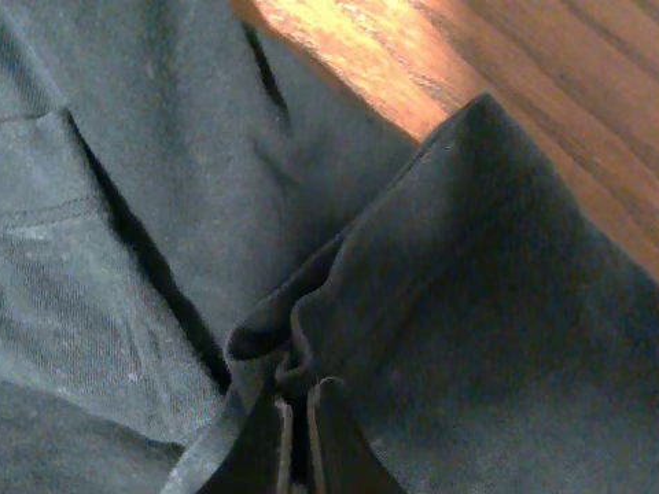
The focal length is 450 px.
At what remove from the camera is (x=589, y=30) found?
0.12 meters

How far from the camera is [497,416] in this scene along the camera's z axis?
127mm

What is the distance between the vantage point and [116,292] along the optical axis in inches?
4.49

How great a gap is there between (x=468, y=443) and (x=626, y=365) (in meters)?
0.05

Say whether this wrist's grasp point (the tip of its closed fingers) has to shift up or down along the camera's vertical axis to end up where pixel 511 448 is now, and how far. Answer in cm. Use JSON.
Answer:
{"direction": "down", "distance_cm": 2.2}

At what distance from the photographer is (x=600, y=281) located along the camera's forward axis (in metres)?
0.13

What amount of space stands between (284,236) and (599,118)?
9.3 centimetres

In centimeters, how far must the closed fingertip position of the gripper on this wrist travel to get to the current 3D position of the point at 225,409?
3.1

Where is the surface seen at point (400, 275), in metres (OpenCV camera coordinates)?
(0.019, 0.008, 0.123)

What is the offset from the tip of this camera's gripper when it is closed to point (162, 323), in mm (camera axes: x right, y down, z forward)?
(-37, -14, 21)

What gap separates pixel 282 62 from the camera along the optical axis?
11.8 cm

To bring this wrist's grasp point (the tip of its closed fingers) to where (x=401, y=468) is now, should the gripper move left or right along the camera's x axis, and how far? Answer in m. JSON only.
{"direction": "right", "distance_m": 0.027}

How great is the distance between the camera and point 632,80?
5.02 inches

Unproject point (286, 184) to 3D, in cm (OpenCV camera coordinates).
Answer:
(-1.2, -1.7, 11.8)

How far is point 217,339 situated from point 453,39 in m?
0.10

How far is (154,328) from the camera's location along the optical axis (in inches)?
4.52

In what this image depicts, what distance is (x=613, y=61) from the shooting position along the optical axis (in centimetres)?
12.7

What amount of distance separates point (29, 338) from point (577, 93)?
16.2 centimetres

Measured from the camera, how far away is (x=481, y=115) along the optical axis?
0.12m

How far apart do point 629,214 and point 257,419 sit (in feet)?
0.39

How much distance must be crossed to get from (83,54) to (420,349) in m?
0.12

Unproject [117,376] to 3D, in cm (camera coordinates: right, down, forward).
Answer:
(-5.6, 3.5, 11.4)
